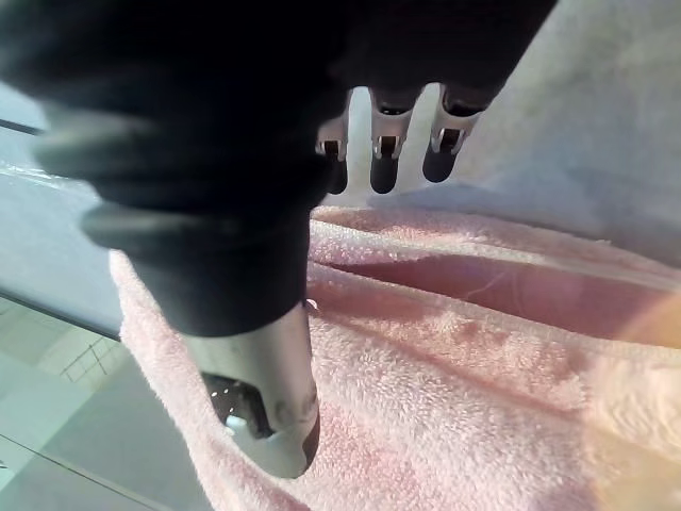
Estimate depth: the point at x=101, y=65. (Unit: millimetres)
about 33 mm
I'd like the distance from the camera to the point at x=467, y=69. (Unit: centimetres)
about 6.1 cm
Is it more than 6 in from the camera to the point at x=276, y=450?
no
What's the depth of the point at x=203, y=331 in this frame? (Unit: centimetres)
about 6.7 cm
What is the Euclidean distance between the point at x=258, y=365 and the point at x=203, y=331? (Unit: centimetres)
about 1.5 cm
